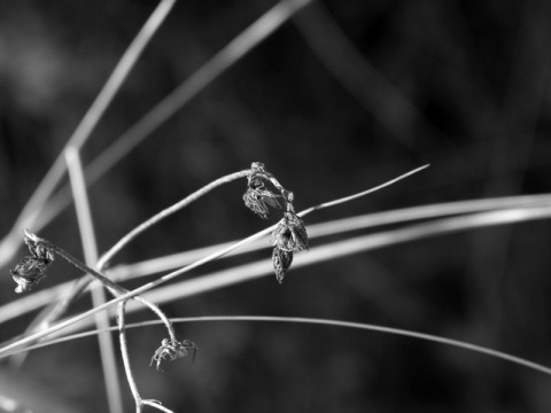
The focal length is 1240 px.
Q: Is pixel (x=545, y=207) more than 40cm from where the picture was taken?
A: no
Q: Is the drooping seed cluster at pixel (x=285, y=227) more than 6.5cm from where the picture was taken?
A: yes
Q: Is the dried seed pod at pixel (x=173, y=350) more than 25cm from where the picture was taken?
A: no
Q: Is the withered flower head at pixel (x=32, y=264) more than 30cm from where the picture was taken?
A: no
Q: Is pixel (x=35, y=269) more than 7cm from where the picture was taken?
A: yes
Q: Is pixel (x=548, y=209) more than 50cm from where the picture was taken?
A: no
